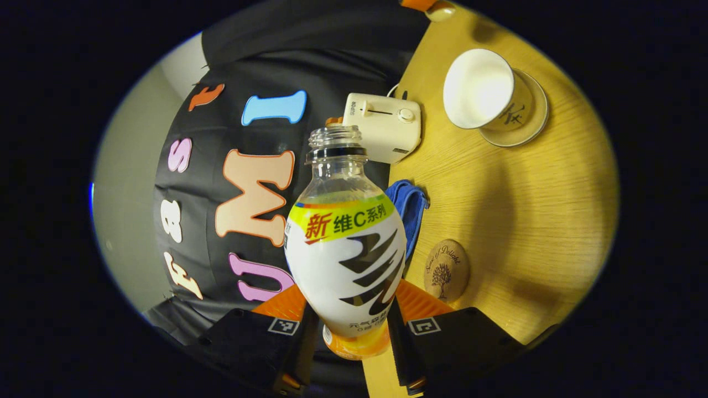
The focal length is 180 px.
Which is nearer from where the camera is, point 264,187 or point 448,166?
point 448,166

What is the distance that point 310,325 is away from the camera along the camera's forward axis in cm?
7.0

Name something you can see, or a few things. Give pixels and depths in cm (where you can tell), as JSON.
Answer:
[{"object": "teacup", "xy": [487, 91]}, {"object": "water bottle", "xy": [345, 260]}, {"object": "round coaster", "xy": [446, 269], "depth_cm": 17.3}]

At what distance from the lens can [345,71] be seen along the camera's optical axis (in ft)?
1.864

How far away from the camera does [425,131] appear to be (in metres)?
0.306

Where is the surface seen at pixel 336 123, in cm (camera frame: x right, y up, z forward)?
(-4.1, 20.8, 37.3)

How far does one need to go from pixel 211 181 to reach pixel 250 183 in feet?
0.760

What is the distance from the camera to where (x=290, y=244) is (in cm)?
7.1

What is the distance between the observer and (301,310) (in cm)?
7.9

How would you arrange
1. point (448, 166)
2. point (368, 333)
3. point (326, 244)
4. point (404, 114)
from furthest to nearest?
1. point (404, 114)
2. point (448, 166)
3. point (368, 333)
4. point (326, 244)

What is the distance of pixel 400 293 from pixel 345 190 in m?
0.084

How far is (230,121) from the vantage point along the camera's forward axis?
0.573m

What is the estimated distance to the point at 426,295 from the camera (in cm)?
9.1

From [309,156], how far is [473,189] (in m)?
0.179

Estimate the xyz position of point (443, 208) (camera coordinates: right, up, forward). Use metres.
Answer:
(0.128, -0.009, 0.229)

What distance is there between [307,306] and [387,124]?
32.0 centimetres

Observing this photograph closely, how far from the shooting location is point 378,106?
0.285 m
